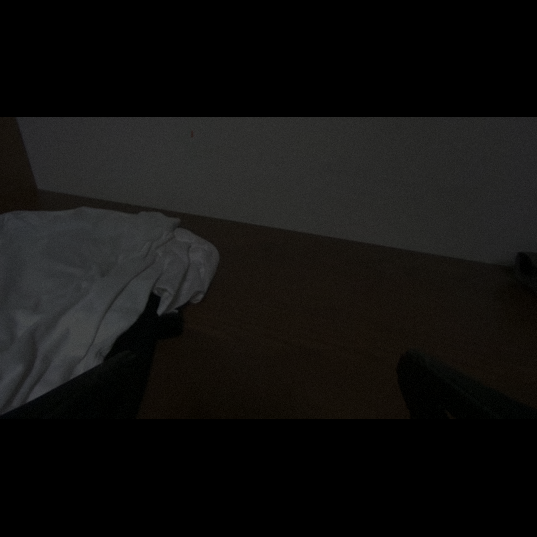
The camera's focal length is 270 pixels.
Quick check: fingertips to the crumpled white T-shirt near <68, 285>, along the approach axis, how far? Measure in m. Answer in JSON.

{"answer_m": 0.197}

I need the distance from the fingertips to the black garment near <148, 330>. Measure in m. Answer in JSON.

{"answer_m": 0.236}

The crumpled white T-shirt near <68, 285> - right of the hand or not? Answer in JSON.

{"answer": false}

